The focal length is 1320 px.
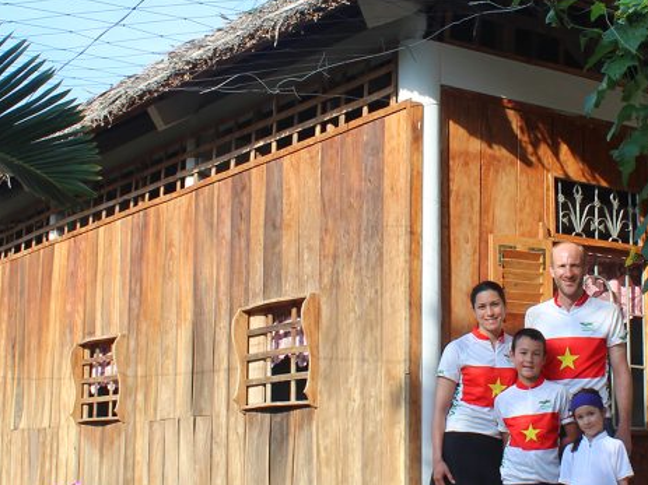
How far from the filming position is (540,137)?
6519mm

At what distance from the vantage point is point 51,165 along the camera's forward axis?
595cm

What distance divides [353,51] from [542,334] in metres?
1.85

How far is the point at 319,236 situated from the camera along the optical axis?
683cm

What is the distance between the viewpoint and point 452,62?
624cm

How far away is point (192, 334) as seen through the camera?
7.96m

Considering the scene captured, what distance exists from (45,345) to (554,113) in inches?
195

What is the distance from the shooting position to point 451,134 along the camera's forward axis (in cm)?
623

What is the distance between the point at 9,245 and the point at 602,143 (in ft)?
19.5

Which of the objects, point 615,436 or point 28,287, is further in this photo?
point 28,287

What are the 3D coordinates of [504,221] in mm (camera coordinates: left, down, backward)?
(-881, -102, -6386)

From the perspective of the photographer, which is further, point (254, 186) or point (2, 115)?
point (254, 186)

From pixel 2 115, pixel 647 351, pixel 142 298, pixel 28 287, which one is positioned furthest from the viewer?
pixel 28 287

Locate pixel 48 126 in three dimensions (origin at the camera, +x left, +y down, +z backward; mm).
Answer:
(1183, -504, -5873)

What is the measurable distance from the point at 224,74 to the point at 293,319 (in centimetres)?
137

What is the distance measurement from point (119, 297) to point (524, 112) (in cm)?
357

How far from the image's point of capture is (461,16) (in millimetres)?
6228

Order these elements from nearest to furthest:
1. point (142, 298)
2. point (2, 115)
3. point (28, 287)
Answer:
point (2, 115)
point (142, 298)
point (28, 287)

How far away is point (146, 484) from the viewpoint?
27.6 ft

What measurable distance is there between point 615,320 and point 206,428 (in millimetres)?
2834

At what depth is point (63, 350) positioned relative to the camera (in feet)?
31.9

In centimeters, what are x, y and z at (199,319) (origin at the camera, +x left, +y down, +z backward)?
(72, 45, -790)

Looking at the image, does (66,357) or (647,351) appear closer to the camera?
(647,351)
